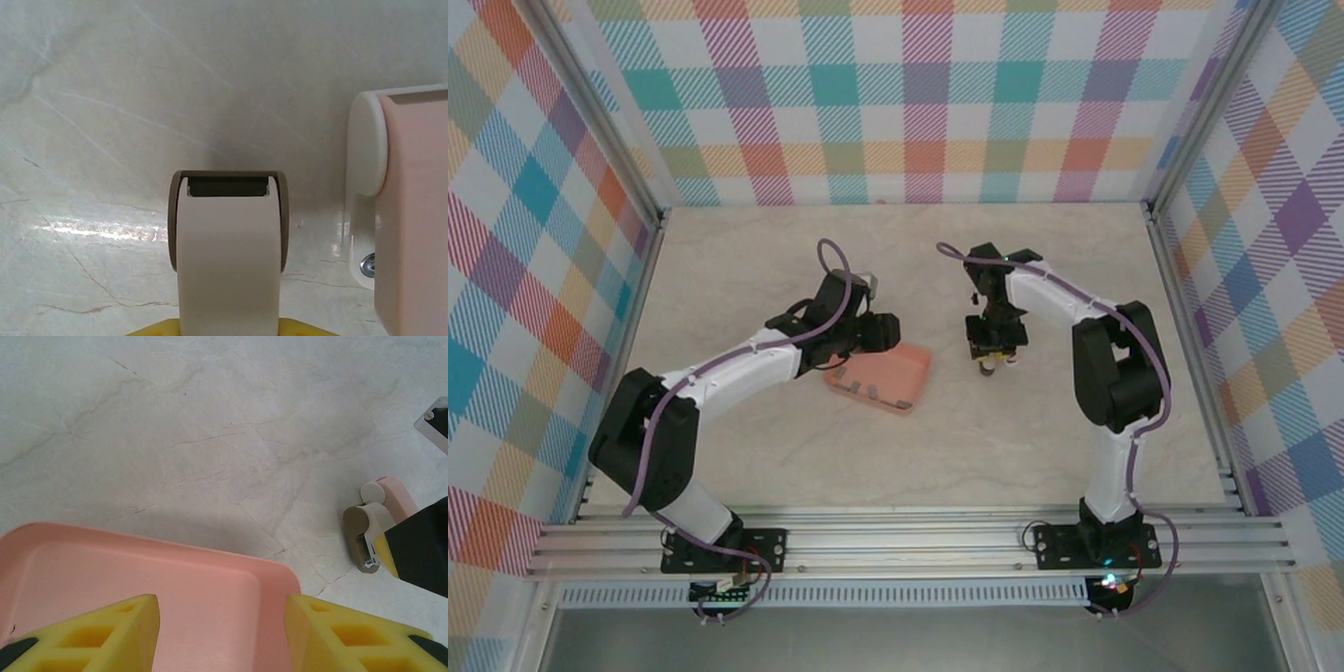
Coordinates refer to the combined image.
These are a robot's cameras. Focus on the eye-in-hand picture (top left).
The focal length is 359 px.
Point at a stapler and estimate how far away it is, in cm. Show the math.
Position in the image: (227, 247)
Edges: (178, 295), (279, 295)
Size in pixels = 279 - 178 = 101 px
True size ≈ 2.2 cm
Depth = focal length * true size / size in pixels = 359 * 2.2 / 101 = 7.8 cm
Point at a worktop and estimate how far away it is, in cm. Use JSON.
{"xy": [54, 120], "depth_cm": 10.5}
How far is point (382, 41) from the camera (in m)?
0.091
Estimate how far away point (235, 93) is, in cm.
9.9
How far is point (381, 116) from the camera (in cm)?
7.8
